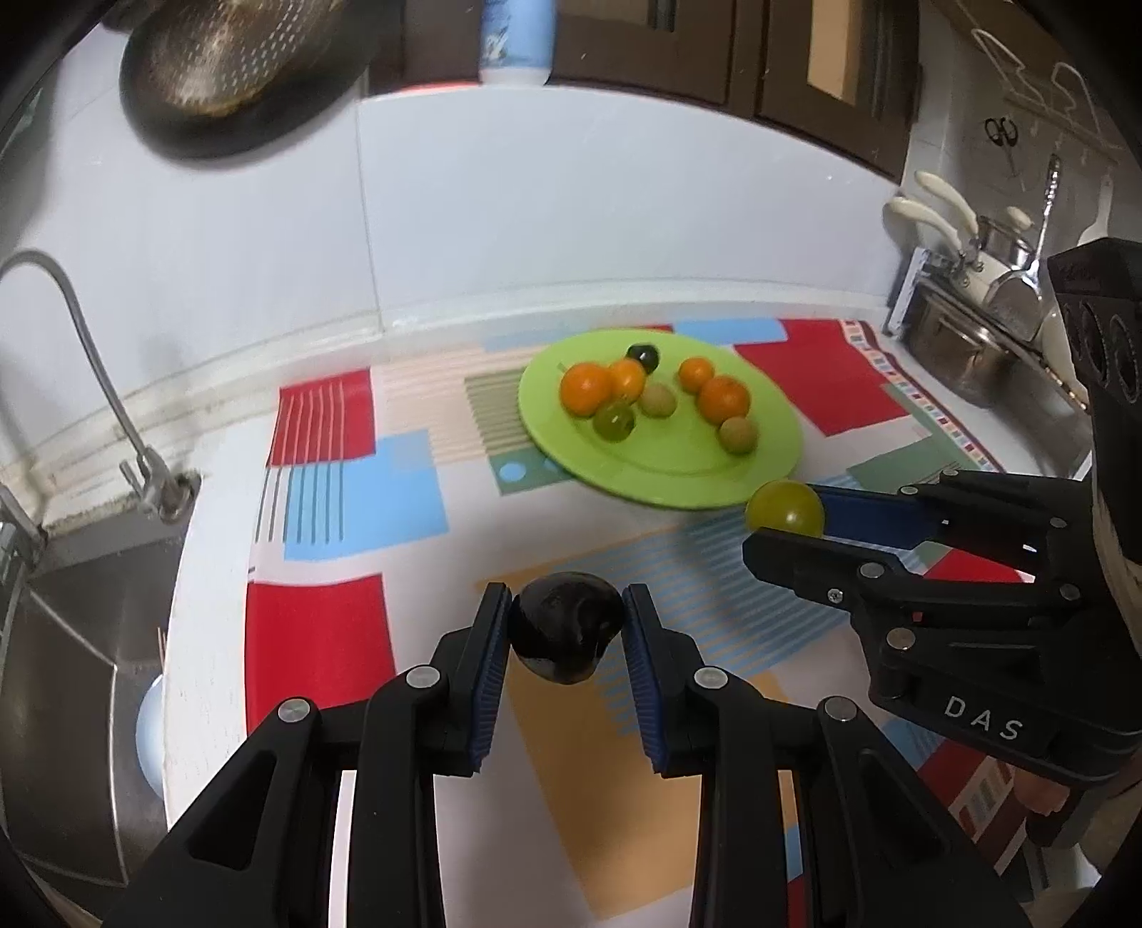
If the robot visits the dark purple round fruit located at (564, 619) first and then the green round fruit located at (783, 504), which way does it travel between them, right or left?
right
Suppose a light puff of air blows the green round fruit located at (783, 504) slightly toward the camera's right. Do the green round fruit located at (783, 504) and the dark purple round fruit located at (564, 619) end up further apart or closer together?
further apart
